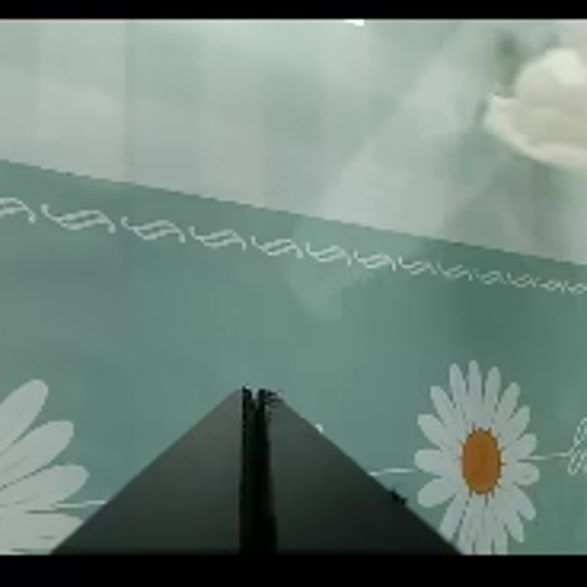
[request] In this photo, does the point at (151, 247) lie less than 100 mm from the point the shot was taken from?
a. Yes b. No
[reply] b. No
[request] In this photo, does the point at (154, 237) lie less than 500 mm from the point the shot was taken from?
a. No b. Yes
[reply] b. Yes
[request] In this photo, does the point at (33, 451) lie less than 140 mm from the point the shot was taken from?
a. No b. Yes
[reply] a. No
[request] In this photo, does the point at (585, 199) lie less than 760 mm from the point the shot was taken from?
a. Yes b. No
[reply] a. Yes
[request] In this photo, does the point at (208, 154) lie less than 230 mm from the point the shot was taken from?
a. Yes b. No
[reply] b. No
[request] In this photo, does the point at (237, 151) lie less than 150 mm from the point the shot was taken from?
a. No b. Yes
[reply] a. No
